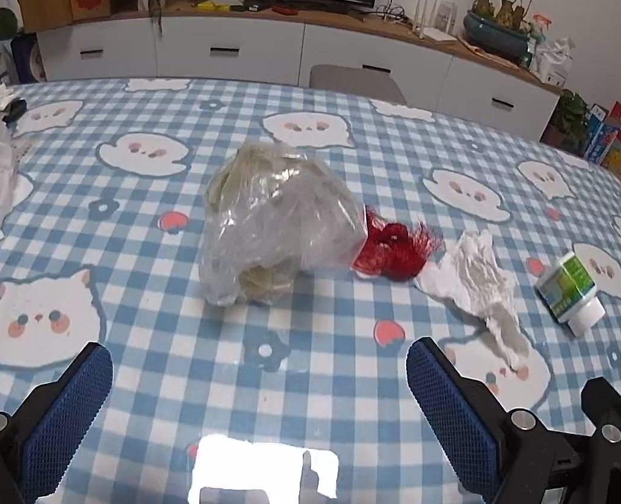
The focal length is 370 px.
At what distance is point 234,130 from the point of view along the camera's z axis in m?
0.380

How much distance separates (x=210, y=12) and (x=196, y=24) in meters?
0.071

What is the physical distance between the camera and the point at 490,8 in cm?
113.6

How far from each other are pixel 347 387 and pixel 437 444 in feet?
0.238

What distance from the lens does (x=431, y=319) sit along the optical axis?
0.264m

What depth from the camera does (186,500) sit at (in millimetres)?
160

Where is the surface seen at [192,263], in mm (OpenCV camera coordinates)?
(-87, 9, 262)

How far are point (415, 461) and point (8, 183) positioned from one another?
407mm

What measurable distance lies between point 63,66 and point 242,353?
5.362ft

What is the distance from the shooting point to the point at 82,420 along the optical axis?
0.077 metres

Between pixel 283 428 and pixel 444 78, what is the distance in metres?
1.427

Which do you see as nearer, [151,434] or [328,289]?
[151,434]

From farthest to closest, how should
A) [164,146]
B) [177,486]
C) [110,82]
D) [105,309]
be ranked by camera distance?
[110,82]
[164,146]
[105,309]
[177,486]

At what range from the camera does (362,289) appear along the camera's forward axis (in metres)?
0.272

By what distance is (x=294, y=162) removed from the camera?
0.625 ft

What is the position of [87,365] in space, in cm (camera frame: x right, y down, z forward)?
(-6.0, 3.2, 8.4)

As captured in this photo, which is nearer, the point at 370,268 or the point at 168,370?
the point at 168,370

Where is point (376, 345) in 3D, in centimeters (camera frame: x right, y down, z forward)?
(4.6, 6.4, 24.4)

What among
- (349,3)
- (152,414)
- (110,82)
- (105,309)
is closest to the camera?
(152,414)

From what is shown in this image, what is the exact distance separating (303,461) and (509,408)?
0.508 feet

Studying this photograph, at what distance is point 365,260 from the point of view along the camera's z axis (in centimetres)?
27.9

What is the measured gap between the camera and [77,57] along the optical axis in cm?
115.3

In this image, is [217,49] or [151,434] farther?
[217,49]
